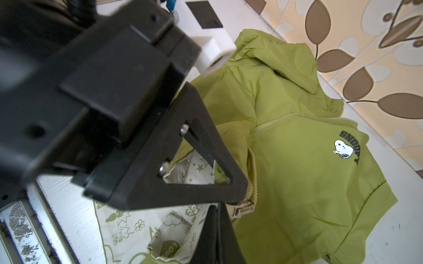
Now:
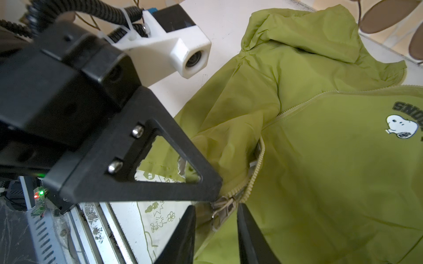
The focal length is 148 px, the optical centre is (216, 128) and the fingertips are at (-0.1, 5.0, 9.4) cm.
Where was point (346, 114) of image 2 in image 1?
[308, 134]
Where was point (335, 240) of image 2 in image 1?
[294, 239]
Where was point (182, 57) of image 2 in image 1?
[212, 57]
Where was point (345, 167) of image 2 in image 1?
[304, 178]
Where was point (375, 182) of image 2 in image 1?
[323, 191]
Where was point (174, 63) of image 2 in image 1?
[200, 59]
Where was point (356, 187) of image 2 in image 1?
[310, 194]
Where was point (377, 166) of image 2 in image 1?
[326, 178]
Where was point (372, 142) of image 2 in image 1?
[324, 159]
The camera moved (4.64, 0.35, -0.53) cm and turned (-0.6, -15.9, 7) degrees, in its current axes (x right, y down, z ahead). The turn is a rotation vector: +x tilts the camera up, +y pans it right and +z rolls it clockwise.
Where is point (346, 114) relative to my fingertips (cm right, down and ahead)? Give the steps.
Same point in image 1: (308, 134)
Lens distortion: small
Corrected for the turn = (308, 134) rotated by (0.6, 15.9, -7) degrees = (379, 117)
Parallax in x = 379 - 346 = 33 px
Pixels from centre = 379 - 216 = 163 px
Depth = (focal length * move right - pixels from centre * move ahead) / parallax = (148 * 4.64 - 163 * (-0.53)) / 33 = (686.72 - (-86.39)) / 33 = 773.11 / 33 = 23.4 cm
Right of the camera = (x - centre x) * depth / focal length = (346 - 216) * 23.4 / 148 = 20.6 cm
Down from the camera = (y - centre y) * depth / focal length = (114 - 128) * 23.4 / 148 = -2.2 cm
Offset = (right, down, depth) - fingertips = (20.6, -2.2, 23.4) - (-0.1, 5.0, 9.4) = (20.7, -7.2, 14.0) cm
Would the fingertips close on that exact spot? no
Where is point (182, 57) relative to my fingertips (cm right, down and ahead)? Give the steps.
Same point in image 1: (212, 57)
Lens distortion: small
Corrected for the turn = (212, 57) rotated by (0.6, 15.9, -7) degrees = (245, 52)
Parallax in x = 245 - 182 = 63 px
Pixels from centre = 245 - 216 = 29 px
Depth = (focal length * move right - pixels from centre * move ahead) / parallax = (148 * 4.64 - 29 * (-0.53)) / 63 = (686.72 - (-15.37)) / 63 = 702.09 / 63 = 11.1 cm
Right of the camera ≈ -2.6 cm
Down from the camera ≈ -5.0 cm
Offset = (right, down, depth) - fingertips = (-2.6, -5.0, 11.1) - (-0.1, 5.0, 9.4) = (-2.5, -10.0, 1.7) cm
Would the fingertips close on that exact spot? no
